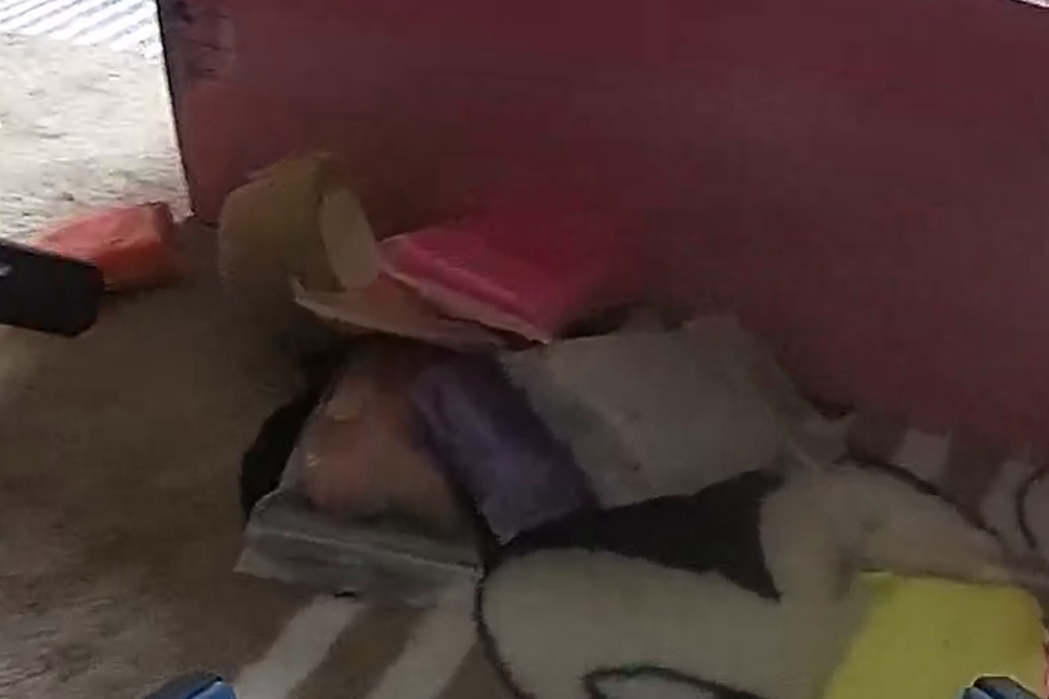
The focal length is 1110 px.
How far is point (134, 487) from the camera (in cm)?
23.8
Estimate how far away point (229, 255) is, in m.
0.251
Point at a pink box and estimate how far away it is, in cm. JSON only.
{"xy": [897, 100], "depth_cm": 21.2}
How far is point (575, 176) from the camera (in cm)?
25.7
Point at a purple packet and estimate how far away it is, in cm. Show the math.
Pixel: (518, 475)
Endpoints: (456, 477), (537, 416)
Size in pixels = √((537 - 456)² + (477 - 416)²) = 101 px
Real size ≈ 2.0 cm
Distance = focal length · real size / size in pixels = 1110 · 2.0 / 101 = 22.0 cm
